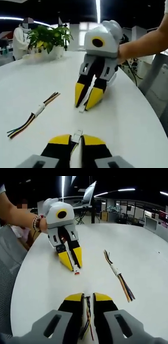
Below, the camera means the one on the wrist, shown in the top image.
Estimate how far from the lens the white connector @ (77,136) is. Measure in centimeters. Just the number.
11.4
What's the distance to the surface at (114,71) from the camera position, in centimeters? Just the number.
18.5
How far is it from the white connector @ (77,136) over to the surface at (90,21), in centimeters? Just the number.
619.0
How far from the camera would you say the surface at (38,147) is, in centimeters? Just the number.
8.9
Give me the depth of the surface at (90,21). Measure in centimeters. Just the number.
472.3
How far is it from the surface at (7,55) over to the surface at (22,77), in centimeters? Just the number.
284.3
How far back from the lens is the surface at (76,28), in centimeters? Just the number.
511.3
